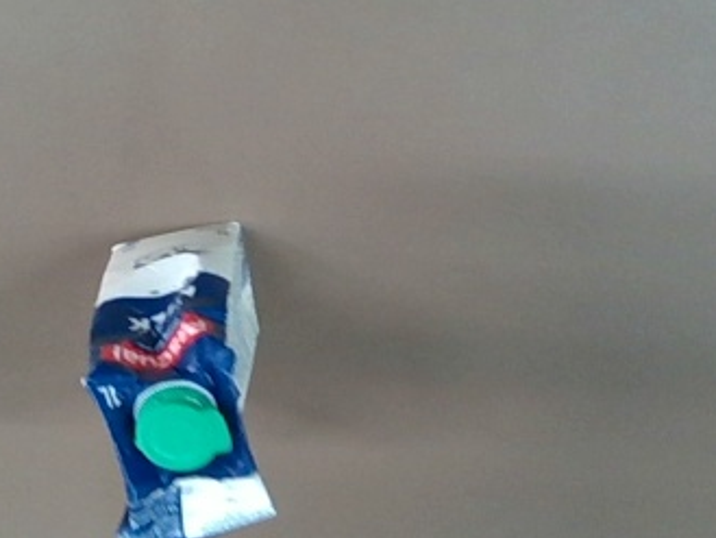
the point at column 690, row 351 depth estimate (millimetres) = 542
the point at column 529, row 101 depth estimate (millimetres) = 482
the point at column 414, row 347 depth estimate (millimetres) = 516
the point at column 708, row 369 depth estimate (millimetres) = 547
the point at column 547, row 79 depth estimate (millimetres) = 480
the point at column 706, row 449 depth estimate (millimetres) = 564
